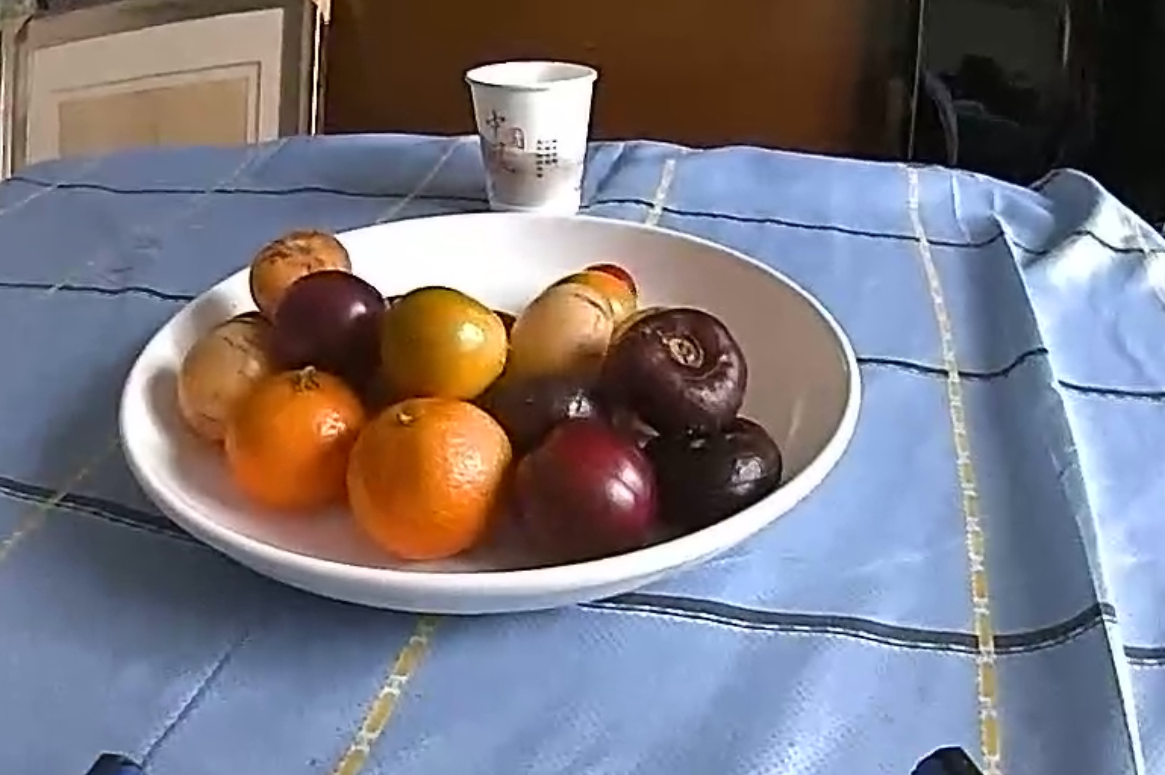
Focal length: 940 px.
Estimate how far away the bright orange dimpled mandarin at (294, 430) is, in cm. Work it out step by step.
True size: about 4.4 cm
Opposite edges: (273, 507), (311, 370)
Size in the image = sqrt((311 - 273)^2 + (507 - 370)^2) = 142 px
Depth = focal length * true size / size in the image = 940 * 4.4 / 142 = 29.1 cm
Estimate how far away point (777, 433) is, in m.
0.32
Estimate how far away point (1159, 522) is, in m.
0.29
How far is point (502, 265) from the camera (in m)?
0.42
